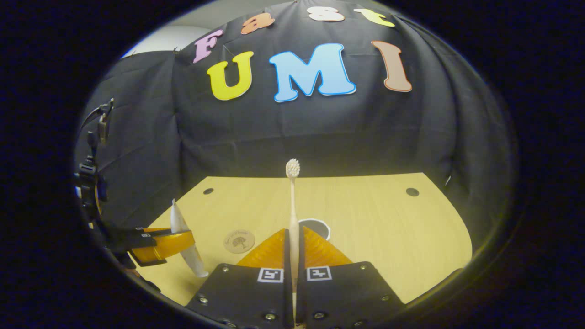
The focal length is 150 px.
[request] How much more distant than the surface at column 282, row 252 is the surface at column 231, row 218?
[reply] about 308 mm
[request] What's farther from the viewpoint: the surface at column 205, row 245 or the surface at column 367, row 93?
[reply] the surface at column 367, row 93
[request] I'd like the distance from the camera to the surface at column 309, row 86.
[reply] about 513 mm
